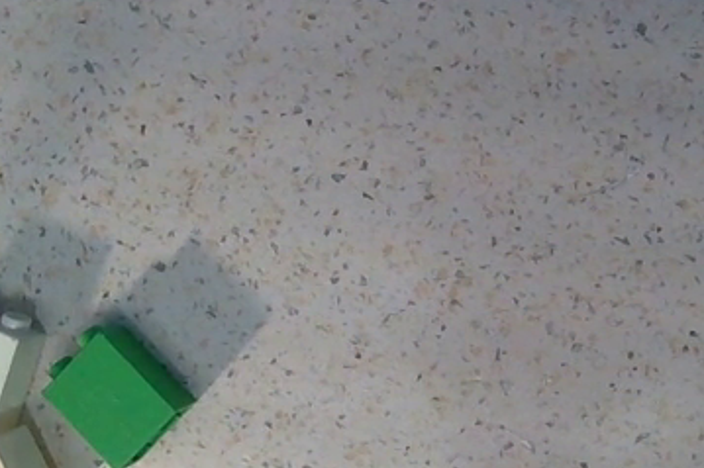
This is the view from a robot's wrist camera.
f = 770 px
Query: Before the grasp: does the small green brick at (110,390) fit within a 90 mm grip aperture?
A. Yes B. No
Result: A.
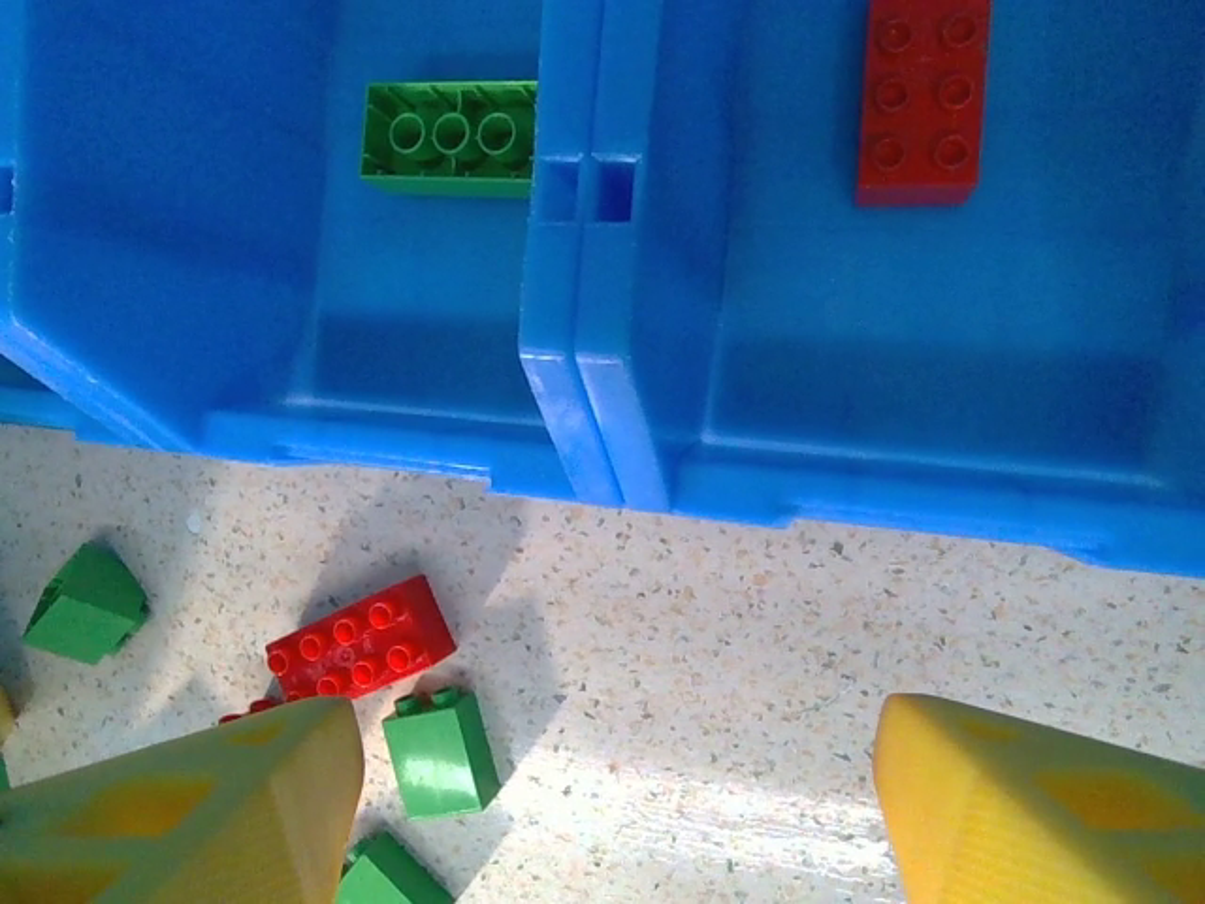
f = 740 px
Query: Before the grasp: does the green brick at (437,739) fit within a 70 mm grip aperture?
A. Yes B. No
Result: A.
